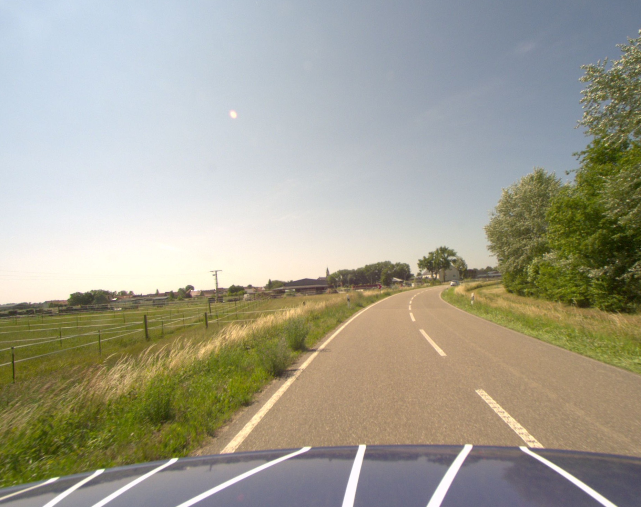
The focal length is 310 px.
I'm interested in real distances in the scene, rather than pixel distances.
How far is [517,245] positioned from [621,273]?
48.5 ft

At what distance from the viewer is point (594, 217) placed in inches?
711

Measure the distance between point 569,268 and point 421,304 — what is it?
33.7 feet

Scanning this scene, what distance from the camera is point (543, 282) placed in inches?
979

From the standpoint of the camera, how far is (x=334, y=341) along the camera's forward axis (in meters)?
8.98

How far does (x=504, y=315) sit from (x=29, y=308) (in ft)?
331

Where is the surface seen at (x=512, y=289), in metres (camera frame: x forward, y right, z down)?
(39.06, 26.40, 4.76)

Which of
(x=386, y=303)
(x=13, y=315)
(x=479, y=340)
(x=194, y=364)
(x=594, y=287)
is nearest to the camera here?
(x=194, y=364)

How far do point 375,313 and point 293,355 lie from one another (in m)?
10.2

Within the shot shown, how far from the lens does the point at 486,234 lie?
34.0 meters

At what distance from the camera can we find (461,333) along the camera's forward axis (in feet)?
31.0

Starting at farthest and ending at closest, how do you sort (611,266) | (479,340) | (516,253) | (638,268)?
(516,253), (611,266), (638,268), (479,340)

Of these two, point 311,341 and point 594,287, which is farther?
point 594,287

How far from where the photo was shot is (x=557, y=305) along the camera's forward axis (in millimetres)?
22782

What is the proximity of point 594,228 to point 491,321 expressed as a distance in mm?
11146

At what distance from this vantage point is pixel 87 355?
1939 centimetres

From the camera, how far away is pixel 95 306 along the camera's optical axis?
86.1 metres

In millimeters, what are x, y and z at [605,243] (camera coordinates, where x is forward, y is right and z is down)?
(15631, 16056, -619)

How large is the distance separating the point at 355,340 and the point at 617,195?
1427 cm

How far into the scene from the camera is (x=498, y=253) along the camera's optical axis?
35143 millimetres

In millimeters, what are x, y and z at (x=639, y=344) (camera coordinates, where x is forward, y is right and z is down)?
(6167, 7499, 2077)

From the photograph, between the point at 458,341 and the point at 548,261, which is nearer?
the point at 458,341

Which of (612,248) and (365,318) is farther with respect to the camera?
(612,248)
